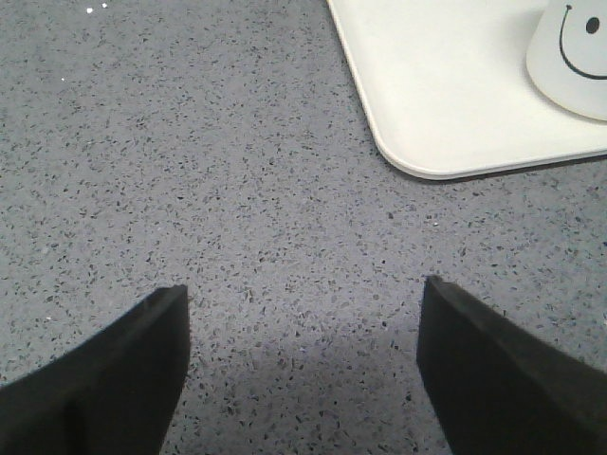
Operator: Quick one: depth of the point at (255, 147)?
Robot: It's 27.8 centimeters away.
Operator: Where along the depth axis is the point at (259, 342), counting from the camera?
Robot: 21.4 centimeters, roughly.
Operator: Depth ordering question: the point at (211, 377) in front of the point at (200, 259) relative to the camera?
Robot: Yes
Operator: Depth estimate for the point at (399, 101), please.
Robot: 29.6 centimeters.
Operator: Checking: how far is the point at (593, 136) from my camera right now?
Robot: Around 27.8 centimeters.
